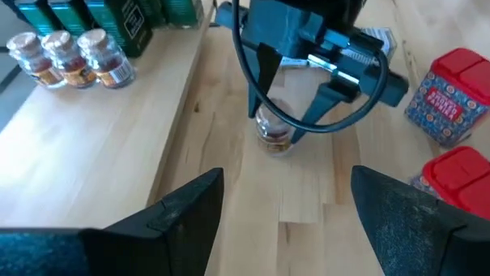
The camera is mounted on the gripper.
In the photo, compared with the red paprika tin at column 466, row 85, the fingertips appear lower.
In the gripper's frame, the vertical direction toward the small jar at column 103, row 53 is up.
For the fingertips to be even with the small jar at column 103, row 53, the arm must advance 19.6 centimeters.
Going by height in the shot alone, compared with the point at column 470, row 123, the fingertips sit lower.
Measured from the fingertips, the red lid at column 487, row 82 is 23.9 centimeters away.
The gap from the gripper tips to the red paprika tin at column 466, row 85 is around 22.7 centimeters.
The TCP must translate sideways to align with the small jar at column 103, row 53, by 18.1 centimeters left.
